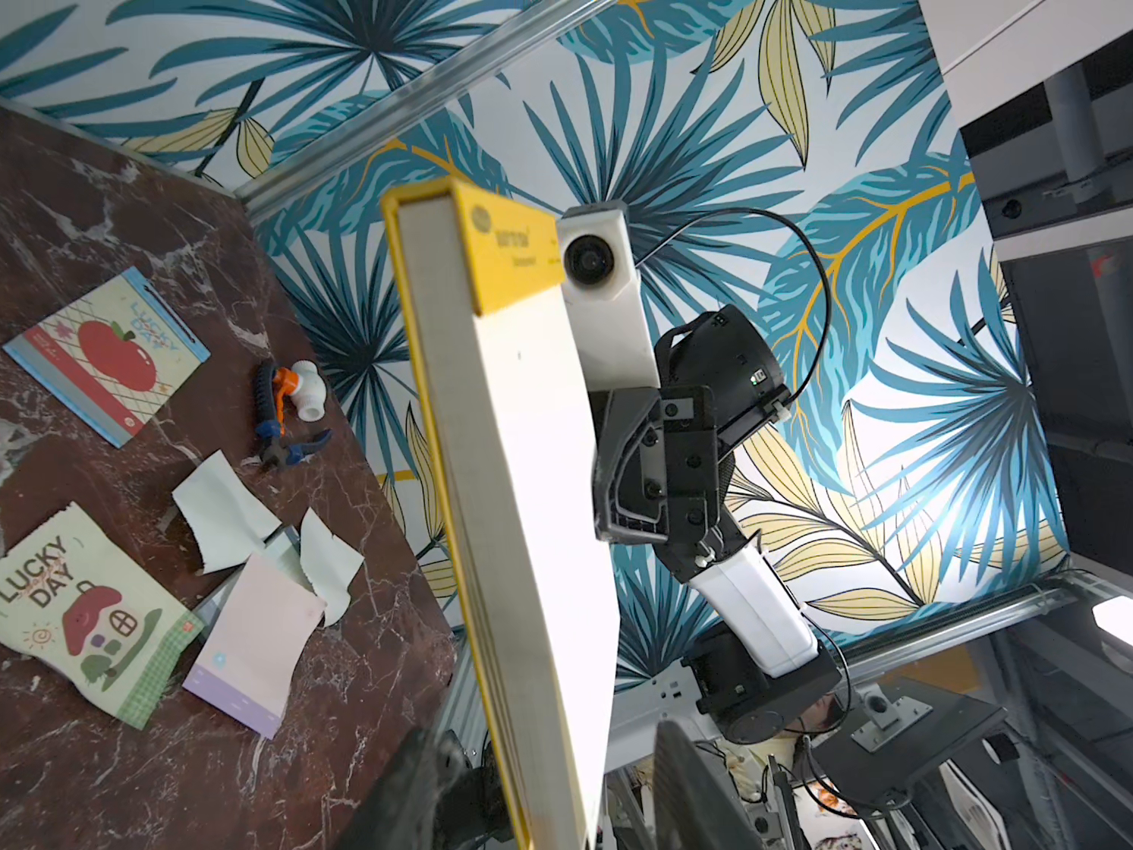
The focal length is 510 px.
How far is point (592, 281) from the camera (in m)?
0.225
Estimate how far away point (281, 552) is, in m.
0.510
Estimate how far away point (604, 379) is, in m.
0.247
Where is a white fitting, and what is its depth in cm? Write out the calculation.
Location: (307, 396)
Edge pixels: (306, 420), (309, 361)
Apparent span = sqrt((309 - 306)**2 + (420 - 361)**2) = 59 px
Real span ~ 7.6 cm
Distance from the camera = focal length * real span / apparent span = 510 * 7.6 / 59 = 65.7 cm
